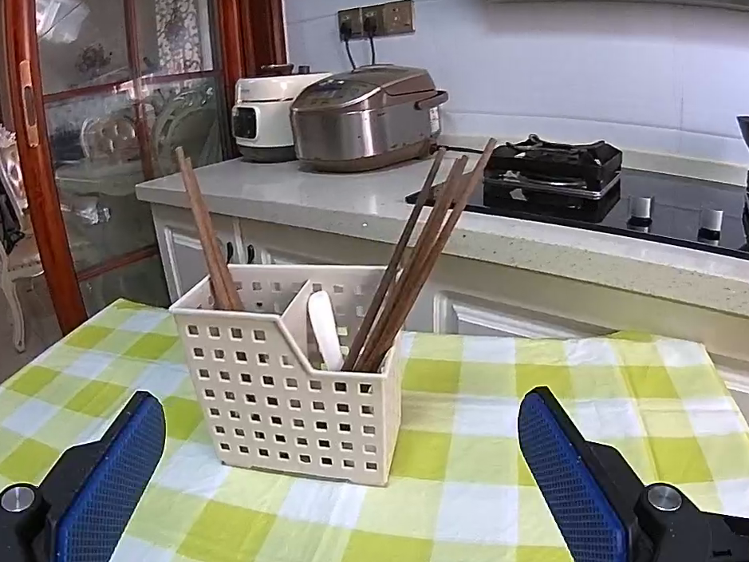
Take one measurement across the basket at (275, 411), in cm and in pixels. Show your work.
Physical span ~ 16.2 cm
Edges: (284, 472), (287, 265)
Apparent span = sqrt((287 - 284)**2 + (472 - 265)**2) = 207 px
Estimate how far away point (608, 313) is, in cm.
52.8
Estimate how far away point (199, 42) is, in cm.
141.4
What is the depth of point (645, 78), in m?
0.85
